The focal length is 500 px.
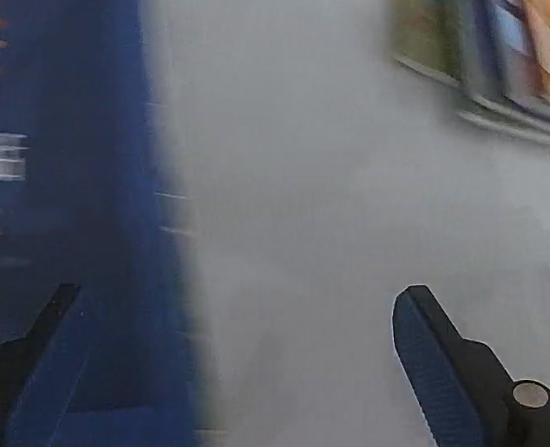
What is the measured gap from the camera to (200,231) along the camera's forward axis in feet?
0.60

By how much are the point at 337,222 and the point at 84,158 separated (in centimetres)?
10.1

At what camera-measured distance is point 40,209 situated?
0.14m

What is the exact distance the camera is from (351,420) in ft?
0.58

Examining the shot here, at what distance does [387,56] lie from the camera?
0.752 feet

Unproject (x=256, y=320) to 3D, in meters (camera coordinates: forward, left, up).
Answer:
(0.180, 0.007, -0.035)

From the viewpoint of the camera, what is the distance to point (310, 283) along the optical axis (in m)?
0.19

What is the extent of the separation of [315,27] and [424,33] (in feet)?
0.19

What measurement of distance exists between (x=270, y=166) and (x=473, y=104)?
0.10 meters

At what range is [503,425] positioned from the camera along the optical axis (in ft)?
0.24

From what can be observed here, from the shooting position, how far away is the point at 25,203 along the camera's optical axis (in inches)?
5.40

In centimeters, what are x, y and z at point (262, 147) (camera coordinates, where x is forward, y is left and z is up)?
(20.0, 0.5, 3.0)

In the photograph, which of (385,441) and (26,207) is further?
(385,441)

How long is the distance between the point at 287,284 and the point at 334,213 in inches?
1.38

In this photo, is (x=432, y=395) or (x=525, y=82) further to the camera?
(x=525, y=82)

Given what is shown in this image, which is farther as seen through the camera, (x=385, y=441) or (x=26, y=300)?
(x=385, y=441)

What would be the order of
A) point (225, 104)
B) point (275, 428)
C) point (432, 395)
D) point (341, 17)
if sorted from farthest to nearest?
1. point (341, 17)
2. point (225, 104)
3. point (275, 428)
4. point (432, 395)

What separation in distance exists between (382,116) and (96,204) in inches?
5.25

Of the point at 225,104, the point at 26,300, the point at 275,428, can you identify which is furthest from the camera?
the point at 225,104

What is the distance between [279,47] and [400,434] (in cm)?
17.2

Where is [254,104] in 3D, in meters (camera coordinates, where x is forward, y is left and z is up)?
(0.204, 0.008, 0.049)

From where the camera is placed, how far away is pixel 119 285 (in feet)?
0.46

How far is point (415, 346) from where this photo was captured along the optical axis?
10.5cm
